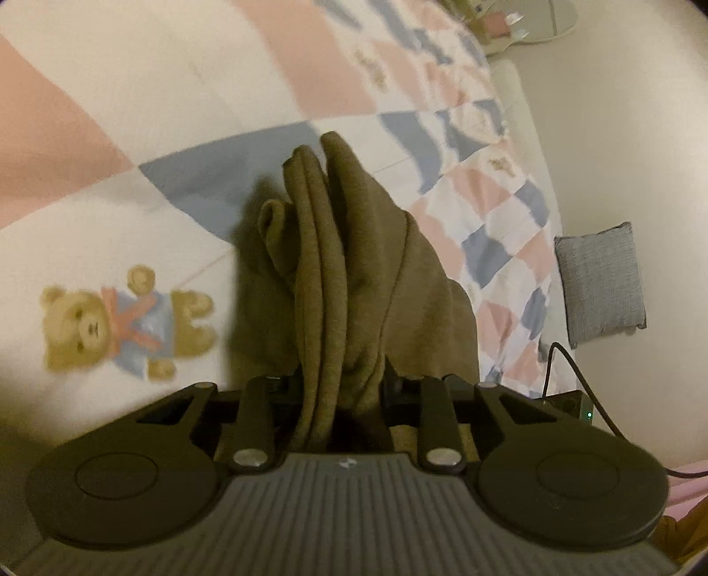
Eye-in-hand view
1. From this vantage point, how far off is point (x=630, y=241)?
About 946 millimetres from the camera.
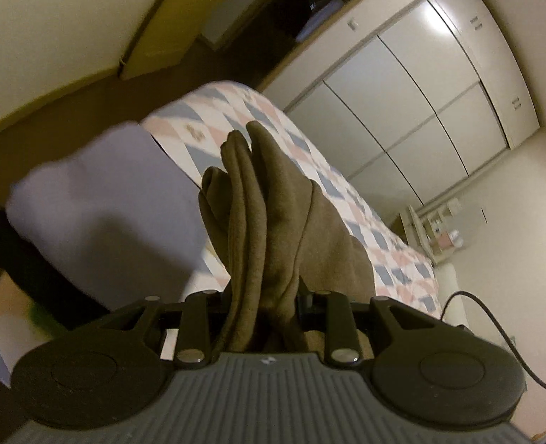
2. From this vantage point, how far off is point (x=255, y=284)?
About 98 millimetres from the camera.
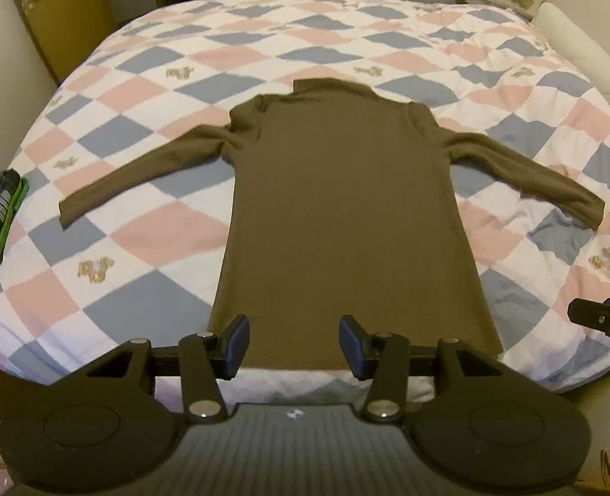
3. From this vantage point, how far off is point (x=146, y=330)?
About 361 millimetres from the camera.
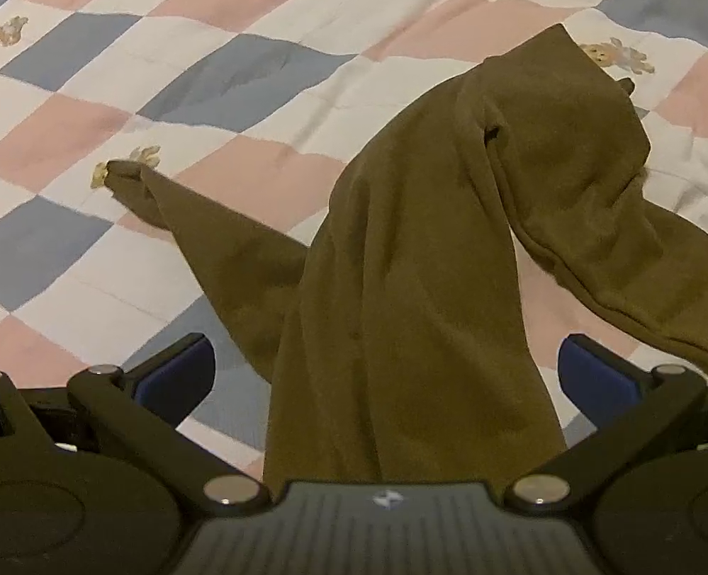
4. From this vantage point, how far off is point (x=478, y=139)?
About 340 millimetres from the camera.
